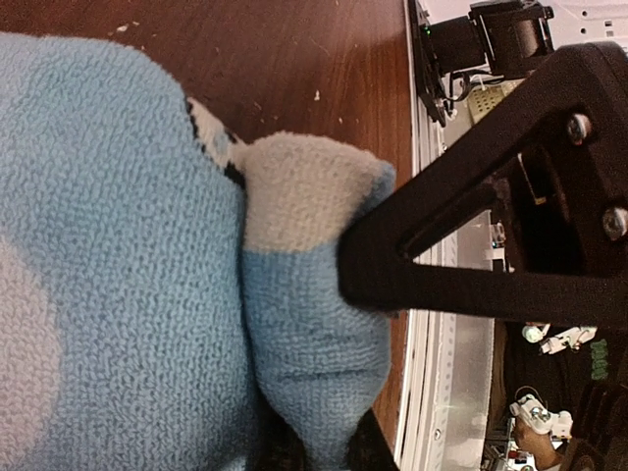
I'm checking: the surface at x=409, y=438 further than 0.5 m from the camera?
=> no
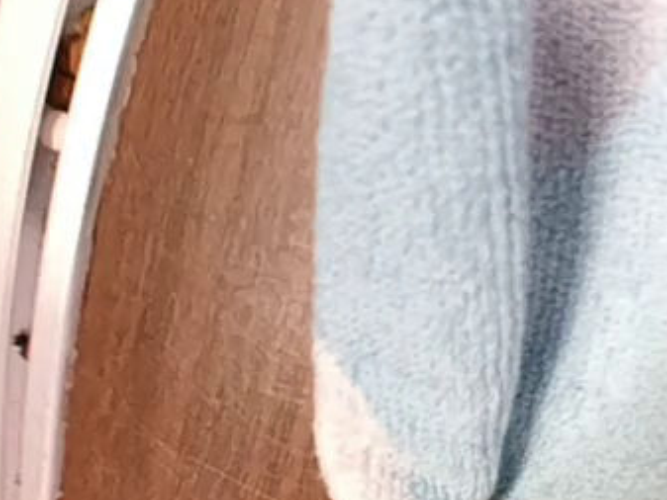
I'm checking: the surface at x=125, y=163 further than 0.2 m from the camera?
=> no
